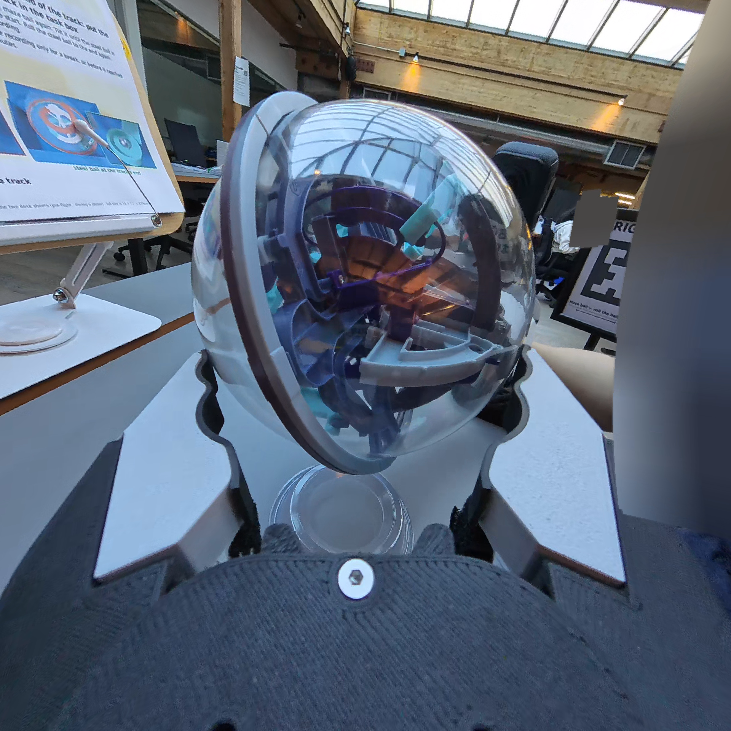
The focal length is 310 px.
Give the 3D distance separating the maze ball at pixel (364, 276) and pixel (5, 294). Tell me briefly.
Estimated: 105.7 inches.
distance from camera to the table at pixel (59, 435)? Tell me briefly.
Somewhere near 10.0 inches.
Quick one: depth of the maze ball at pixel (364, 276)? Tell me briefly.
3.9 inches.
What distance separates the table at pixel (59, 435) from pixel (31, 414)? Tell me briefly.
1.6 inches
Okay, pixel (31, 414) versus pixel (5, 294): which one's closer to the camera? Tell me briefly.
Pixel (31, 414).
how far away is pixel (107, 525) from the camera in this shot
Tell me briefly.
Roughly 2.4 inches from the viewpoint.
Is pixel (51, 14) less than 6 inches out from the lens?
Nope.
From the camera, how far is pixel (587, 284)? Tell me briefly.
Roughly 33.9 inches.
